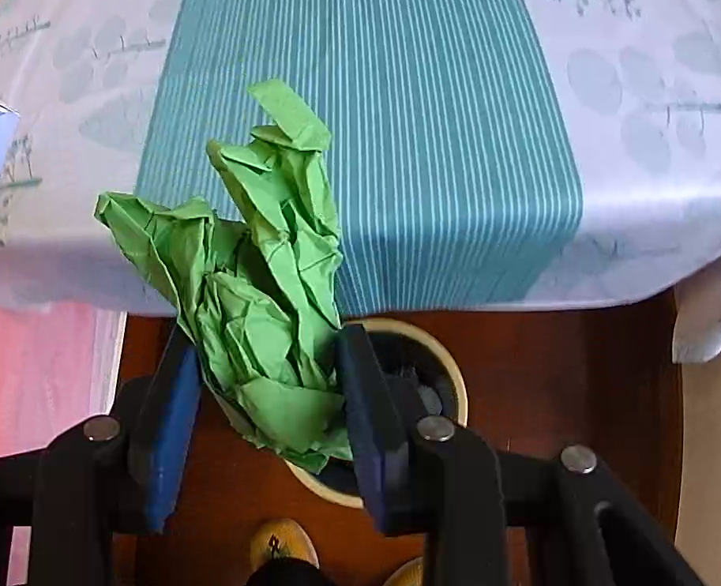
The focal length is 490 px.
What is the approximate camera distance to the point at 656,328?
0.822 metres

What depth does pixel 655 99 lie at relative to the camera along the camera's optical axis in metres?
0.221

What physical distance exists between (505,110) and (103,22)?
29.3cm

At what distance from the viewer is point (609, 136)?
8.62 inches

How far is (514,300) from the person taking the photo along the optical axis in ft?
1.046

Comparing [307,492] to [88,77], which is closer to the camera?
[88,77]

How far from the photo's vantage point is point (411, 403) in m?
0.091

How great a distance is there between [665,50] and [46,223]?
1.279 feet

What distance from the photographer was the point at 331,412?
115 millimetres

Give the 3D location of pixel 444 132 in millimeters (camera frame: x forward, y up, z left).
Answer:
(229, 77, -43)

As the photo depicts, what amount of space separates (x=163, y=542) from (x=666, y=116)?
3.200ft

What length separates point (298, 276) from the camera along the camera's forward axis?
0.382 ft

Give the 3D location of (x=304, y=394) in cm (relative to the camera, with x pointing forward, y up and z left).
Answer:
(11.1, -2.4, 1.2)

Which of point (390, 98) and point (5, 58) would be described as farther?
point (5, 58)

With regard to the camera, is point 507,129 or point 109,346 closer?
point 507,129

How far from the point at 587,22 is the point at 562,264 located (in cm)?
14.5

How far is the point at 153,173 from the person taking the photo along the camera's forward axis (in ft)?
0.785

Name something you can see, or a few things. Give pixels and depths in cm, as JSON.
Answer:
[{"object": "round yellow-rimmed bin", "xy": [451, 371], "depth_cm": 61.3}]
